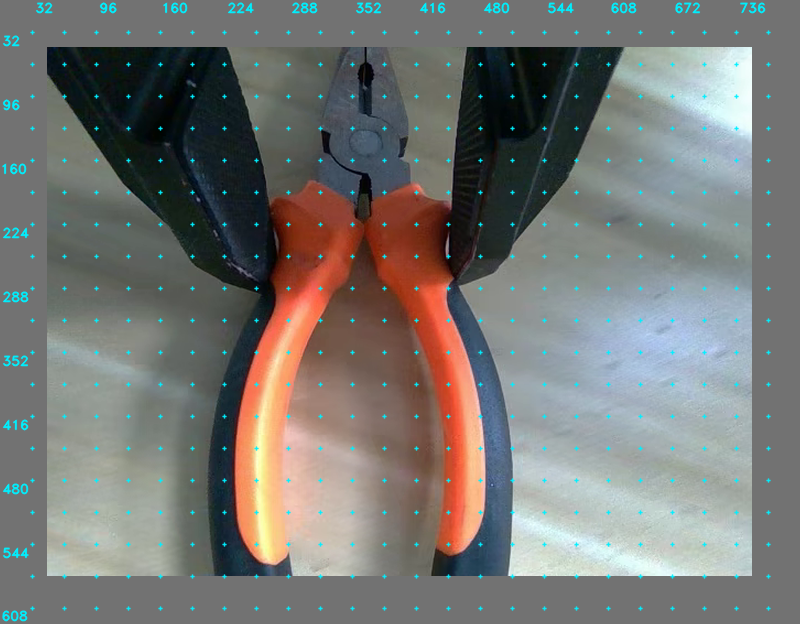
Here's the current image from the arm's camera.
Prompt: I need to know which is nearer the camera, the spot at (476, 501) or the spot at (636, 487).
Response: Closer: the spot at (476, 501)

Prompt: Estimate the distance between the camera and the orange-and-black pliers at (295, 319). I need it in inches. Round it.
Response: The depth is 3 inches.

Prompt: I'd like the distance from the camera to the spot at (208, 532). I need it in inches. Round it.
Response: The camera is 3 inches from the spot at (208, 532).

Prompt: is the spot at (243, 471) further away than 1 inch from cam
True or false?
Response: true

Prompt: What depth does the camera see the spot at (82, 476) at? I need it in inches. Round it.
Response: It's 3 inches away.

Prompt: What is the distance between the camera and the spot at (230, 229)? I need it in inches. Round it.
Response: Roughly 3 inches.

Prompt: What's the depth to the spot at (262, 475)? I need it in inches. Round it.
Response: Close to 3 inches.

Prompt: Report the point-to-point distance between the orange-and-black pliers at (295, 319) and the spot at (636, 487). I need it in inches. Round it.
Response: I'd say 3 inches.

